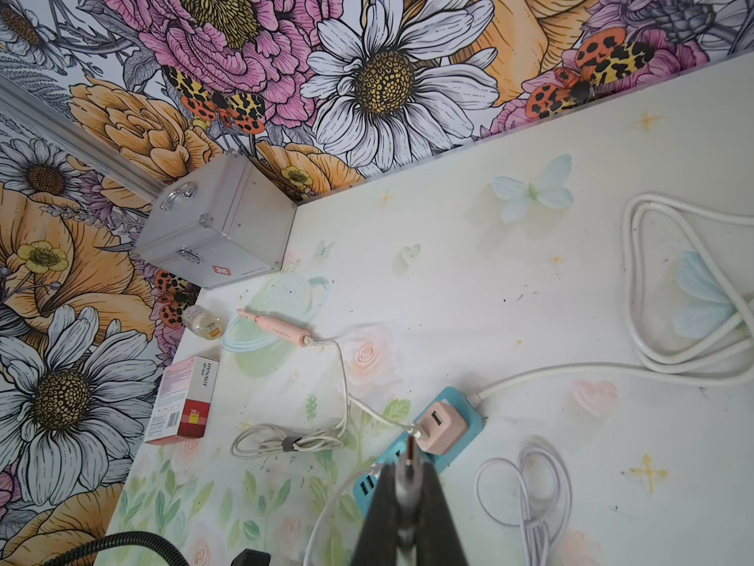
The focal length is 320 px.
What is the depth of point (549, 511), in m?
0.288
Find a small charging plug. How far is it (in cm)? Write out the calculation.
Pixel: (444, 425)
Opposite edges: (423, 415), (454, 444)
Span in the image = √((454 - 423)² + (444 - 415)²) = 42 px
Actual span ≈ 3.9 cm
Depth = focal length × actual span / span in the image = 320 × 3.9 / 42 = 29.7 cm
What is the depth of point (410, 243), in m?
0.499
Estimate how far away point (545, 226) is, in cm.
39.9
